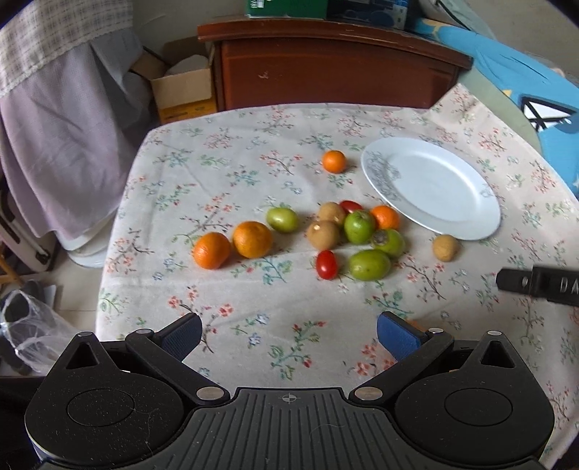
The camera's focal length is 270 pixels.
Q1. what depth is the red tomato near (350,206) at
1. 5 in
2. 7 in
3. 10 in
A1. 3

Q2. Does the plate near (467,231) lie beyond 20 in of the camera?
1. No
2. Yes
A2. 1

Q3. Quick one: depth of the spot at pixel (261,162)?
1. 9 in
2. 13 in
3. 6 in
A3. 2

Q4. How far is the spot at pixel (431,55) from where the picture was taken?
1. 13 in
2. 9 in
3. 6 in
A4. 1

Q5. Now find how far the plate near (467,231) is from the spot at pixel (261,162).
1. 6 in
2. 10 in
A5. 2

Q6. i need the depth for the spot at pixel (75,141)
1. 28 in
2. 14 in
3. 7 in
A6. 2

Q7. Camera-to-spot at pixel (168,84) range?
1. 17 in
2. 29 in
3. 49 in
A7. 1

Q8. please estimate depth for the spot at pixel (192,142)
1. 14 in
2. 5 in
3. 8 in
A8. 1

